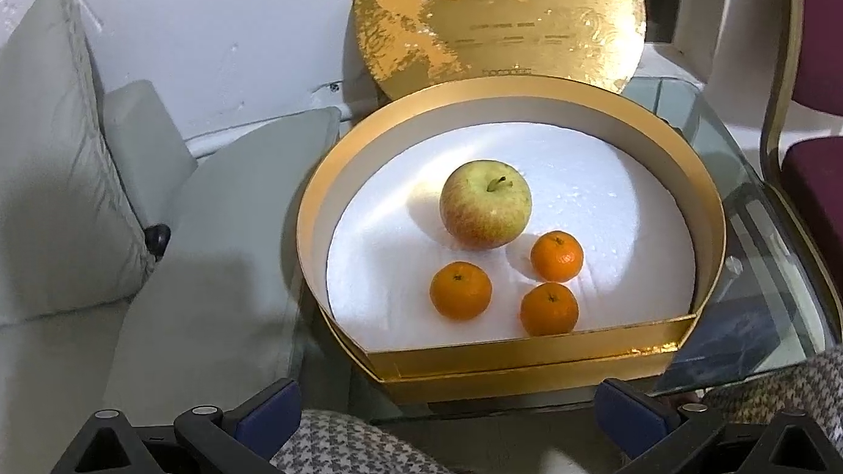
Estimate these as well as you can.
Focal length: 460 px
Does the apple measure less than 13 cm from side to side? Write 1 for yes and 0 for no. 1
The gold box — depth? 35.0 cm.
